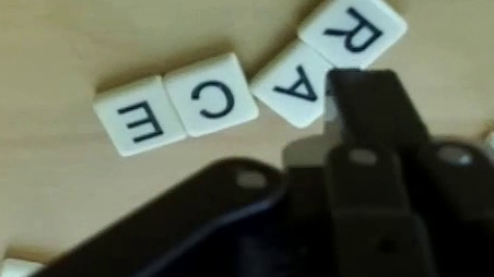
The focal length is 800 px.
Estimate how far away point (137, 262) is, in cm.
10.1
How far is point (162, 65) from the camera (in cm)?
19.4
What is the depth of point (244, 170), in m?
0.121
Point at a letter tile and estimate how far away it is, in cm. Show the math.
Pixel: (210, 97)
Edge pixels: (176, 109), (247, 82)
Apparent size = sqrt((247 - 176)^2 + (109 - 82)^2) = 76 px
Actual size: about 1.9 cm
Depth = focal length * actual size / apparent size = 800 * 1.9 / 76 = 20.0 cm
